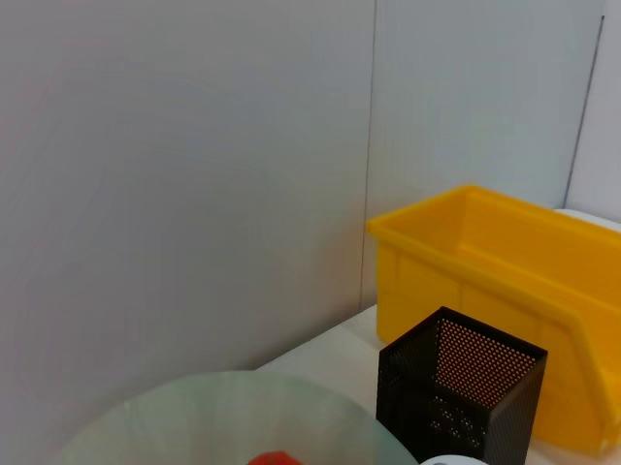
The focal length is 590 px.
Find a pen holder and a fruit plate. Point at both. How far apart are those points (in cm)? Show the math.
Pen holder: at (456, 397), depth ≈ 31.4 cm
Fruit plate: at (234, 418), depth ≈ 40.3 cm
Gap across the image ≈ 13.3 cm
Depth gap = 40.3 − 31.4 = 8.9 cm
Total distance = √(gap across the image² + depth gap²) = √(13.3² + 8.9²) = 16.0 cm
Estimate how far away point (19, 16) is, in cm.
31.1
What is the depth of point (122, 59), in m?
0.35
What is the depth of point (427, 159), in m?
0.59
